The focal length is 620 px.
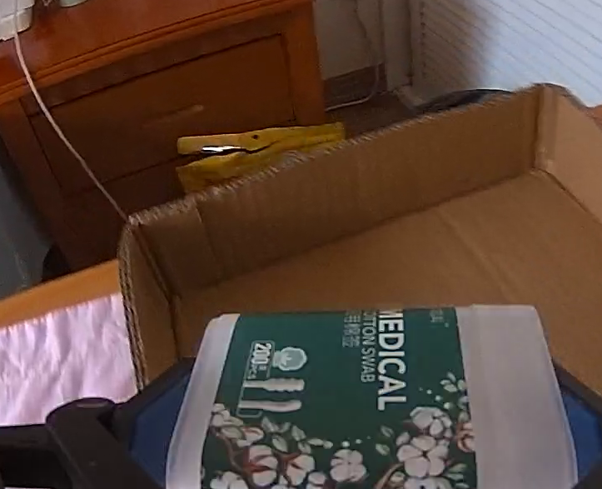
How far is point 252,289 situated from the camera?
1.093 feet

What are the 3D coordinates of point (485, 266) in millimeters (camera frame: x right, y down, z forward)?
(97, 12, 317)

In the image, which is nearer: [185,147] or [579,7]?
[579,7]

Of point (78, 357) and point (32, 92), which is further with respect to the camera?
point (32, 92)

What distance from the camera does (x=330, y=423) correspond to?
0.12 meters

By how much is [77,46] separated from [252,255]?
573mm

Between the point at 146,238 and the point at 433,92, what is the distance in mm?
1132

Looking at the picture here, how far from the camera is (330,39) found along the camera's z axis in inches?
50.59

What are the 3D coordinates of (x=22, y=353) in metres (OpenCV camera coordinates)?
(-0.165, 0.065, 0.337)

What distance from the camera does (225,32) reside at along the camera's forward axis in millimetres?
786

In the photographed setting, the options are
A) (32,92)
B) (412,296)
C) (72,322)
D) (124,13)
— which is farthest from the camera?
(124,13)

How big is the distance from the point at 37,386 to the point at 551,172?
325mm

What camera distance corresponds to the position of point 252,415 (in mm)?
120

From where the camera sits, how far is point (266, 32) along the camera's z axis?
2.648 feet

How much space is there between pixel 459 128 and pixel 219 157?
0.58 m

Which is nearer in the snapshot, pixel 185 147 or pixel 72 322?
pixel 72 322

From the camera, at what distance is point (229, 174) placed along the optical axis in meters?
0.87

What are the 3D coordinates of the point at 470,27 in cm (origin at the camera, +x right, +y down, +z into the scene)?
(30.6, -40.0, 106.5)

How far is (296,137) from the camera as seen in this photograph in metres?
0.88

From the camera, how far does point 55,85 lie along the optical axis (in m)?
0.74

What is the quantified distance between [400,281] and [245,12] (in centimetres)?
56.5

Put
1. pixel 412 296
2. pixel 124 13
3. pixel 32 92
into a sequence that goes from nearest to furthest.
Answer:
pixel 412 296, pixel 32 92, pixel 124 13
